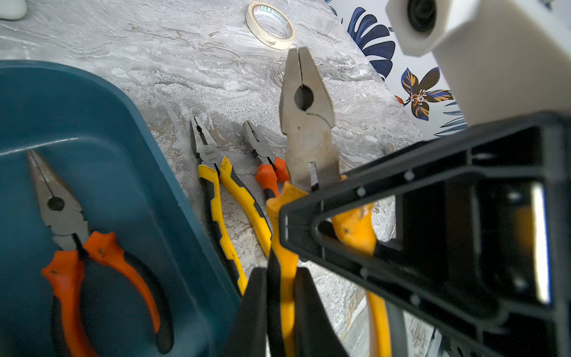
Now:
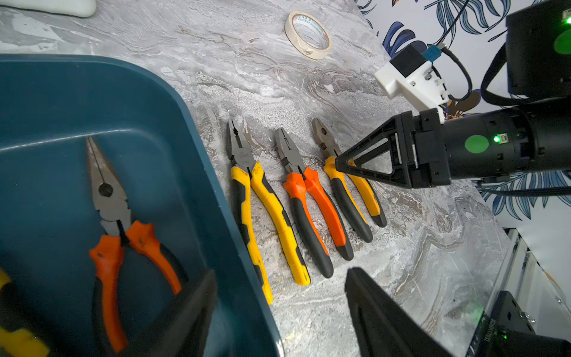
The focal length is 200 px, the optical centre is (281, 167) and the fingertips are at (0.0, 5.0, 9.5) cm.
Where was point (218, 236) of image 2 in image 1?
[184, 236]
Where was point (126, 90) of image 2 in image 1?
[67, 95]
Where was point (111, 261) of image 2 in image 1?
[68, 276]
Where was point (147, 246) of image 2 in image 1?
[109, 256]
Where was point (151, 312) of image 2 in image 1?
[120, 322]
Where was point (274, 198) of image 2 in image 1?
[245, 192]
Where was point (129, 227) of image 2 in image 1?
[87, 239]
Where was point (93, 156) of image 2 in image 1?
[37, 170]
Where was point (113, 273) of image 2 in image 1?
[73, 288]
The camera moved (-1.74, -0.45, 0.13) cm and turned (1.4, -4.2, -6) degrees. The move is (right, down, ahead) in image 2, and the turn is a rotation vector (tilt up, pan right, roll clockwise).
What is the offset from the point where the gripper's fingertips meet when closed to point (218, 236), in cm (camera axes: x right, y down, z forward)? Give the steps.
Match in image 1: (184, 236)
Lens distortion: small
Corrected for the turn = (184, 236) rotated by (-1.4, 4.2, 6) degrees = (194, 230)
Shift in x = 194 - 218 = -24 px
Pixels from centre = 194 - 281 = -87 px
Depth = (focal length * move right - pixels from centre * move ahead) / shift = (200 * (-1.74) - (-87) * 0.13) / (-24) = (-348 - (-11.31)) / (-24) = -336.69 / (-24) = 14.0 cm
Right of the camera ≈ -4.4 cm
Down from the camera ≈ 4.5 cm
From the fingertips = (right, down, depth) - fingertips = (-4.4, 4.5, 14.0) - (0.0, 5.0, 9.5) = (-4.4, -0.5, 4.5) cm
Between the fingers? no
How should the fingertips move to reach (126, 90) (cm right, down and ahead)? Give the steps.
Match in image 1: (67, 95)
Lens distortion: small
Corrected for the turn = (67, 95) rotated by (-1.4, 4.2, 6) degrees = (105, 86)
Shift in x = 105 - 126 = -21 px
Pixels from centre = 105 - 281 = -176 px
Depth = (focal length * move right - pixels from centre * move ahead) / shift = (200 * (-1.74) - (-176) * 0.13) / (-21) = (-348 - (-22.88)) / (-21) = -325.12 / (-21) = 15.5 cm
Right of the camera ≈ -12.0 cm
Down from the camera ≈ -5.6 cm
From the fingertips = (right, down, depth) - fingertips = (-12.0, -5.6, 15.5) - (0.0, 5.0, 9.5) = (-12.0, -10.6, 6.0) cm
Between the fingers? no
